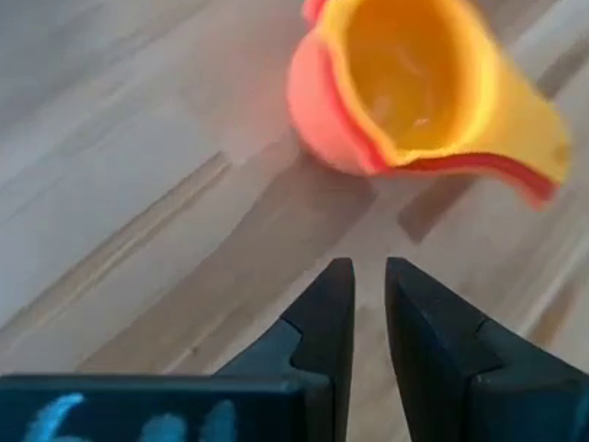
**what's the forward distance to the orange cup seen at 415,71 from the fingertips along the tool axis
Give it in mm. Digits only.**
130

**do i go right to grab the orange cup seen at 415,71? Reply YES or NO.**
YES

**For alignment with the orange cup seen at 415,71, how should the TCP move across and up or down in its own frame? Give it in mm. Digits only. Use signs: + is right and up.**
(29, 36)

